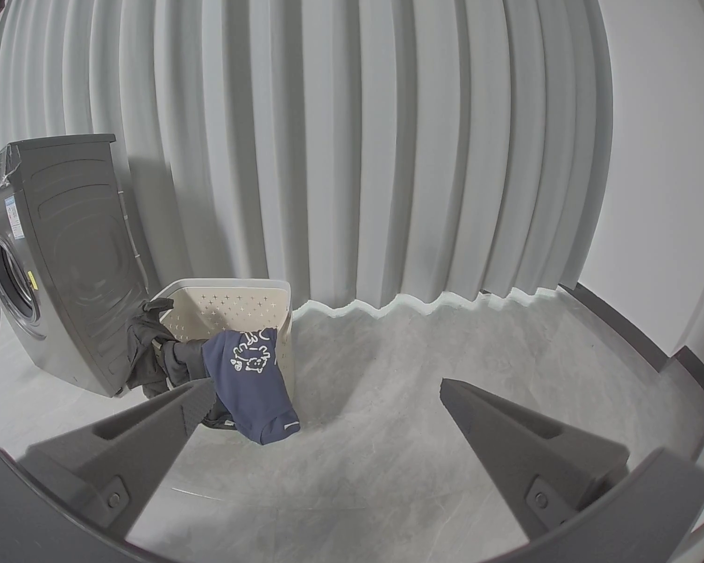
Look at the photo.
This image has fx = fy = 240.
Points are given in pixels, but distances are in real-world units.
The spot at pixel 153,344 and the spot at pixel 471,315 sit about 46.9 inches from each other.
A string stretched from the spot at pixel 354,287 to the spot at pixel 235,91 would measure 36.1 inches.
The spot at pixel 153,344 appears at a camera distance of 16.0 inches.
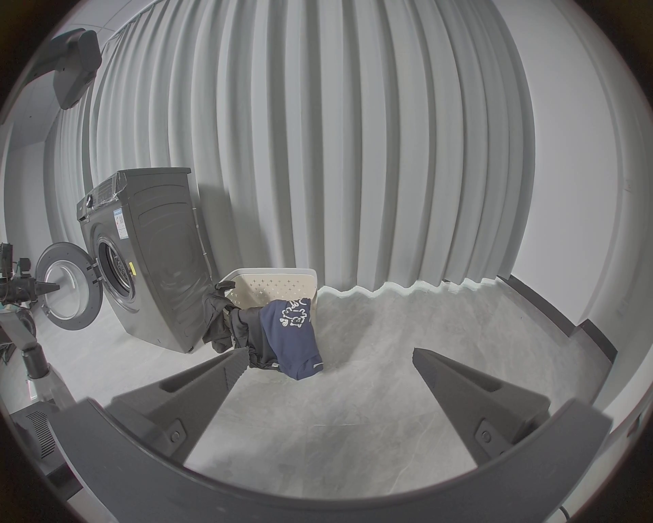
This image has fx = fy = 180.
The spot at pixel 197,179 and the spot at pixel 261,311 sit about 34.6 inches from each other.
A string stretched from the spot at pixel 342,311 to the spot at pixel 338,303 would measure 3.1 inches.
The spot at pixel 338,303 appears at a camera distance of 42.0 inches.
